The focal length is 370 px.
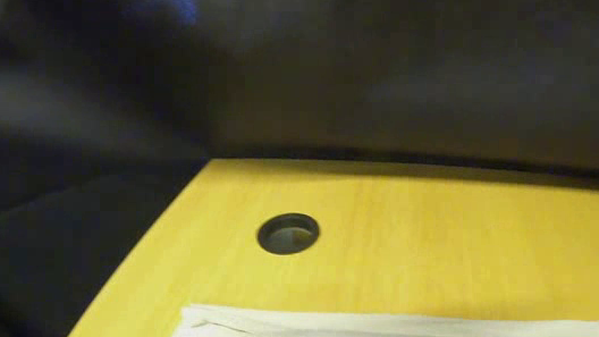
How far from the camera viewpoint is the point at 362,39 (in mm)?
238

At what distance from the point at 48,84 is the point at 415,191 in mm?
357

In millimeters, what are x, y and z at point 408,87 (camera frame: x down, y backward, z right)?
(-71, -258, 80)

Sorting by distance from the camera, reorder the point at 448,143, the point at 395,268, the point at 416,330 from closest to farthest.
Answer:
the point at 416,330, the point at 395,268, the point at 448,143

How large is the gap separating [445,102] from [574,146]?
0.127 m

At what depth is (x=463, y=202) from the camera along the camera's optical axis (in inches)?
10.75

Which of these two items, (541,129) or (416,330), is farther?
(541,129)

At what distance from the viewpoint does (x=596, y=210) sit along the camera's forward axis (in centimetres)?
24.1

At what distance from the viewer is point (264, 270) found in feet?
0.750

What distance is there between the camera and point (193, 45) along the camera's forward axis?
263mm

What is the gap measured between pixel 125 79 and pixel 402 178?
26.7cm

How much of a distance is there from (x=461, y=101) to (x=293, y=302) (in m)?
0.203

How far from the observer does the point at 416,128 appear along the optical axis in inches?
11.11

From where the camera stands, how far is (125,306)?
0.688 ft

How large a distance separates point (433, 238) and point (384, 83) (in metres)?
0.134

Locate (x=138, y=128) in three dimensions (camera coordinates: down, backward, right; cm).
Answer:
(-4.9, -33.0, -15.6)

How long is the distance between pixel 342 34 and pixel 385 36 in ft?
0.097

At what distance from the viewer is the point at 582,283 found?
0.174 meters

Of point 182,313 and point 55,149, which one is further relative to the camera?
point 55,149

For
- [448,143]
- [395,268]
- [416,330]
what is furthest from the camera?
[448,143]

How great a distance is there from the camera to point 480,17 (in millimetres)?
206

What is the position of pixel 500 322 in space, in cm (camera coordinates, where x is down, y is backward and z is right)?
(9.3, -16.2, 11.3)

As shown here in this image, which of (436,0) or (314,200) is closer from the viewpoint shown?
(436,0)
